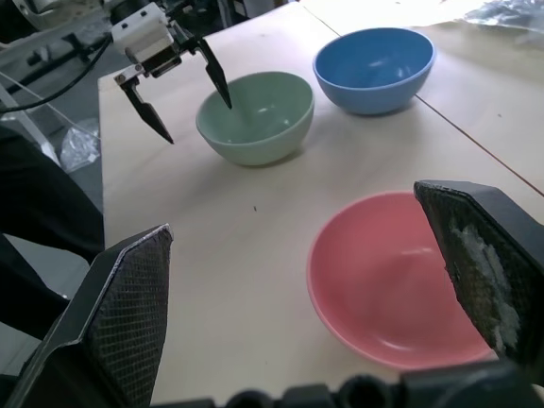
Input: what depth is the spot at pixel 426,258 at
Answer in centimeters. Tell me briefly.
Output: From where the picture was taken, the spot at pixel 426,258 is about 29.0 centimeters away.
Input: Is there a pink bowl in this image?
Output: yes
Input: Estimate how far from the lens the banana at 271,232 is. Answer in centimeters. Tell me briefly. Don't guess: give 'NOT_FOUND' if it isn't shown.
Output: NOT_FOUND
